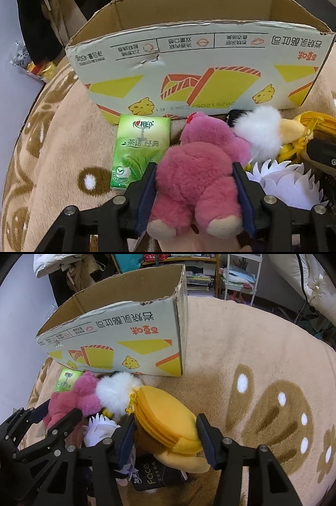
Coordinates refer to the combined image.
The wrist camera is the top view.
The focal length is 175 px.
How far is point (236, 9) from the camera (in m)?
0.219
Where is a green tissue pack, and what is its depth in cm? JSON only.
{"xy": [138, 146], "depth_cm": 15.1}
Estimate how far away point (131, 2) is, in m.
0.199
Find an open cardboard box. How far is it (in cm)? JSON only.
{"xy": [203, 61], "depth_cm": 13.8}
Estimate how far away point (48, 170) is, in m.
0.170
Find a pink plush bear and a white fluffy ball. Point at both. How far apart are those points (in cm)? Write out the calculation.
Pink plush bear: pixel (196, 172), depth ≈ 9.9 cm
White fluffy ball: pixel (262, 129), depth ≈ 14.7 cm
Offset across the image ≈ 6.2 cm
Depth offset = 14.7 - 9.9 = 4.8 cm
Straight-line distance = √(offset across the image² + depth offset²) = √(6.2² + 4.8²) = 7.8 cm
